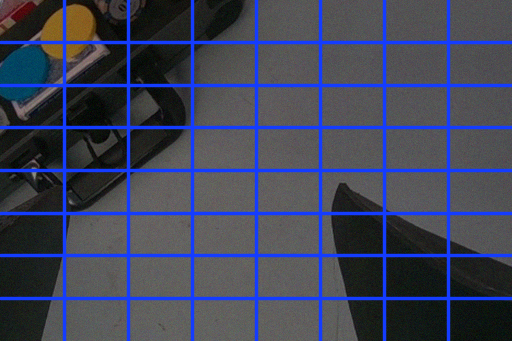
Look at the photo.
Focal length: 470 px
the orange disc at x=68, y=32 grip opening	5.1 centimetres
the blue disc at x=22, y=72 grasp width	5.0 centimetres
